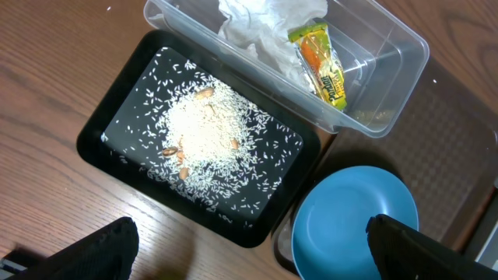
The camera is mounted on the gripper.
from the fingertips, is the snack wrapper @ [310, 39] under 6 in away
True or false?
False.

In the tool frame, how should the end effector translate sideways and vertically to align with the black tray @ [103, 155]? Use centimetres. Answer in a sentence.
The sideways and vertical offset from the gripper's axis to the black tray @ [103, 155] is 19.6 cm to the left and 9.2 cm down.

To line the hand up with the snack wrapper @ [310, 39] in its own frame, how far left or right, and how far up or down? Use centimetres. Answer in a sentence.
Aligning the claw with the snack wrapper @ [310, 39] in the gripper's own frame takes 7.8 cm to the right and 4.6 cm up.

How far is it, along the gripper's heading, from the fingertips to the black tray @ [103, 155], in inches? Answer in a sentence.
Counting only the direction the gripper points, the black tray @ [103, 155] is ahead of the jaw tips by 8.7 in.

